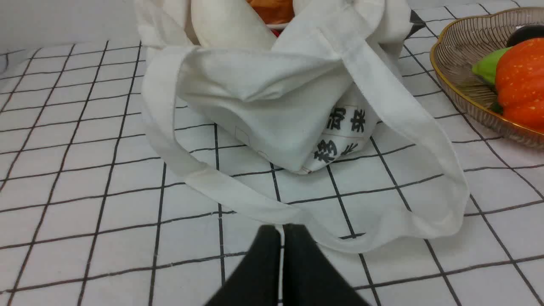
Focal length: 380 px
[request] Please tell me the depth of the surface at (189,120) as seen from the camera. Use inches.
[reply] 15.2
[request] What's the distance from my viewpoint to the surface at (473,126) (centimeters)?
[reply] 35.5
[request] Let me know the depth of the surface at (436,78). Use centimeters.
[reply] 41.9
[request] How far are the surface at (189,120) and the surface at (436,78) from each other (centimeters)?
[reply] 26.8
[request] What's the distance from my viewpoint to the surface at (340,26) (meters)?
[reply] 0.252
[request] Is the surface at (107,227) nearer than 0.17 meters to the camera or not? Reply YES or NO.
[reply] NO
